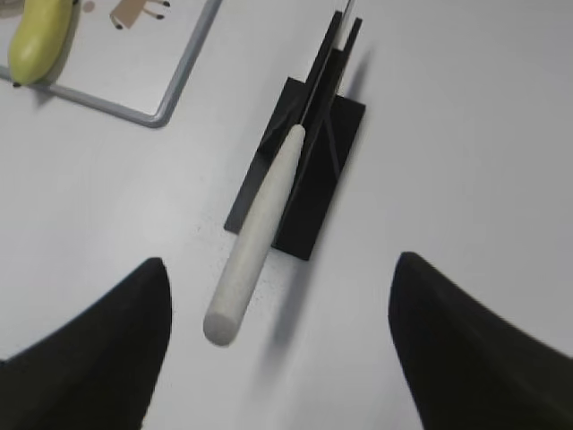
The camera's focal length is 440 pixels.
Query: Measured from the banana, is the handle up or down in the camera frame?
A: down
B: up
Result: A
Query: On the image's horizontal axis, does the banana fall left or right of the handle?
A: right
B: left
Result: B
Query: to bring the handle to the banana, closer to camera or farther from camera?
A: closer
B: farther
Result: B
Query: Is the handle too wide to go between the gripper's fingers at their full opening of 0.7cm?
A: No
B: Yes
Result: B
